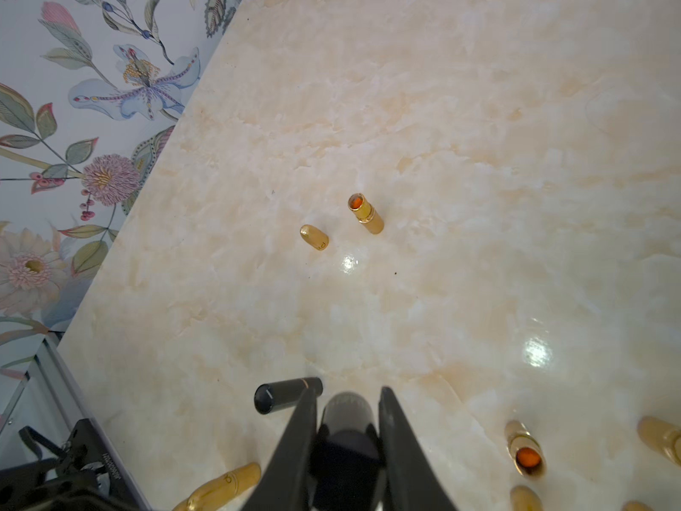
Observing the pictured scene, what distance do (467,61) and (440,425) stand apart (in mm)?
345

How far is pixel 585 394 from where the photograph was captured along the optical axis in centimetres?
20.2

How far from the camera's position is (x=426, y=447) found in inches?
9.29

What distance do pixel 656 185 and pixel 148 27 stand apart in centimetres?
72.2

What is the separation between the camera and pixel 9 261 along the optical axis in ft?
1.535

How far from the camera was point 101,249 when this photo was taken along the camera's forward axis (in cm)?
56.0

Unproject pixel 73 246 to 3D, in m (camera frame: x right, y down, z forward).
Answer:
(-0.480, -0.015, 0.526)

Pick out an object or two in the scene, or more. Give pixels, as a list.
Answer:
- black cap (348, 418)

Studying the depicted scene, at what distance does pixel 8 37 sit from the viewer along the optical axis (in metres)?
0.388

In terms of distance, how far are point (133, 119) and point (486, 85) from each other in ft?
1.935

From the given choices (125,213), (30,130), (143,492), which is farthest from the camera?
(125,213)

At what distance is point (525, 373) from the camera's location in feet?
0.721

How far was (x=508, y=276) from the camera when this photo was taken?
9.49 inches

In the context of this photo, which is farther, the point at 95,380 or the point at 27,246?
the point at 27,246

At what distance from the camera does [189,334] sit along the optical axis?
38.3cm

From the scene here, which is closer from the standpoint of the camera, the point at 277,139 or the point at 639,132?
the point at 639,132

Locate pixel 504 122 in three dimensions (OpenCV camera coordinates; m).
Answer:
(0.163, -0.123, 0.276)

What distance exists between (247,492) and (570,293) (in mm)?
339
